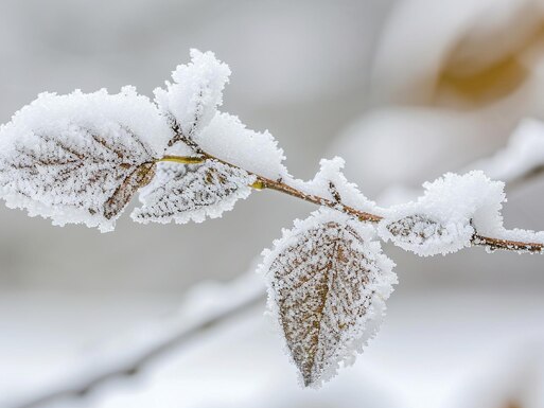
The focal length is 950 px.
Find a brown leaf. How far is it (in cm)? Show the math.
Location: (326, 290)
Endpoints: (315, 382), (334, 214)
Size in the image = √((334 − 315)² + (382 − 214)²) = 169 px
Actual size ≈ 3.6 cm
Distance from the camera = focal length × actual size / size in the image = 950 × 3.6 / 169 = 20.2 cm
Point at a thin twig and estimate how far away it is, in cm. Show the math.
Location: (355, 211)
Endpoints: (164, 157), (543, 249)
Size in the image = √((543 − 164)² + (249 − 157)²) = 390 px
Actual size ≈ 8.2 cm
Distance from the camera = focal length × actual size / size in the image = 950 × 8.2 / 390 = 20.0 cm
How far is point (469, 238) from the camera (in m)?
0.196
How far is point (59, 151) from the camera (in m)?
0.196
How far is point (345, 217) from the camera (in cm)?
20.6
